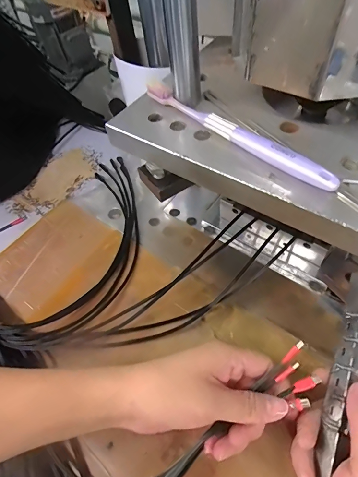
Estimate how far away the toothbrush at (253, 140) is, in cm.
23.9
